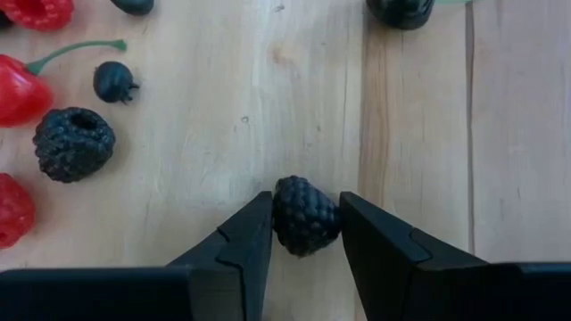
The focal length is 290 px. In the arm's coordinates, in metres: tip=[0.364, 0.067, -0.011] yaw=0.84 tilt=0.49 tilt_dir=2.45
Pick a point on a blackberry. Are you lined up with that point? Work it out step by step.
Blackberry: pixel (303, 214)
Going straight down, the gripper lands at: (312, 208)
Gap right in the image ≈ -0.004 m
Gap up in the image ≈ -0.001 m
Image right, in the arm's axes = (cos(yaw), sin(yaw)) = (cos(0.84), sin(0.84)) = (0.667, 0.745)
Image up, in the arm's axes = (-sin(yaw), cos(yaw)) = (-0.745, 0.667)
Move = gap right × image right + gap up × image up = -0.004 × (0.667, 0.745) + (-0.001) × (-0.745, 0.667) = (-0.002, -0.004) m
New position = tip + move = (0.364, 0.067) + (-0.002, -0.004) = (0.362, 0.063) m
Length of the move = √((-0.002)² + (-0.004)²) = 0.004 m
Lined up (within 0.02 m)? 0.004 < 0.02, so yes
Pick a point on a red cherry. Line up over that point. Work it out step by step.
Red cherry: pixel (18, 89)
Going straight down, the gripper lands at: (312, 208)
Gap right in the image ≈ -0.099 m
Gap up in the image ≈ 0.040 m
Image right, in the arm's axes = (cos(yaw), sin(yaw)) = (cos(0.84), sin(0.84)) = (0.667, 0.745)
Image up, in the arm's axes = (-sin(yaw), cos(yaw)) = (-0.745, 0.667)
Move = gap right × image right + gap up × image up = -0.099 × (0.667, 0.745) + 0.040 × (-0.745, 0.667) = (-0.096, -0.047) m
New position = tip + move = (0.364, 0.067) + (-0.096, -0.047) = (0.268, 0.020) m
Length of the move = √((-0.096)² + (-0.047)²) = 0.107 m
Lined up before moving (within 0.02 m)? 0.107 ≥ 0.02, so no
